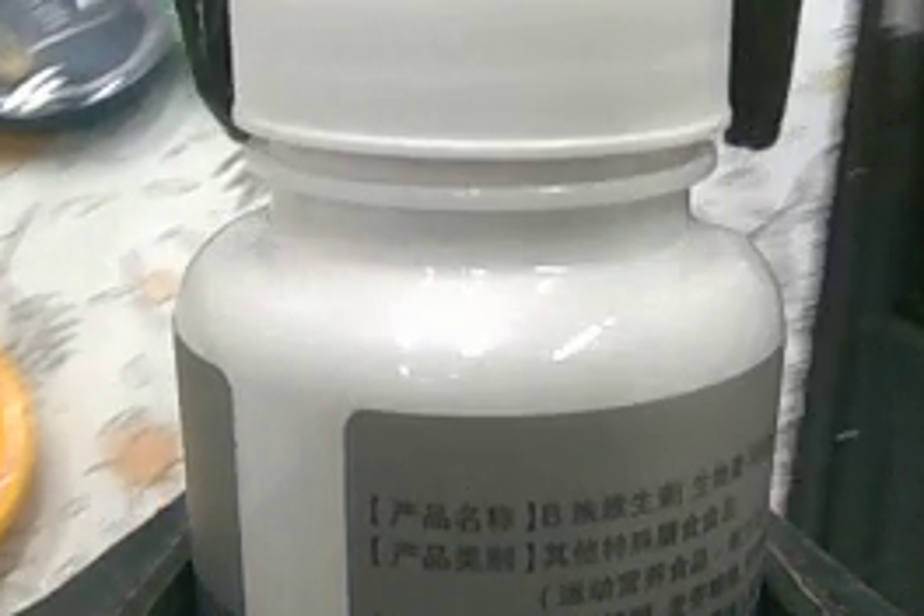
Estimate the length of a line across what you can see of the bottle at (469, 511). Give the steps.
Physical size ≈ 4.6 cm
Opposite edges: (190, 511), (768, 511)
Size in the image = 768 - 190 = 578 px
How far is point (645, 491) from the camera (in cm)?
9.7
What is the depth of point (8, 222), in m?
0.35
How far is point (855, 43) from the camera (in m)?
0.46
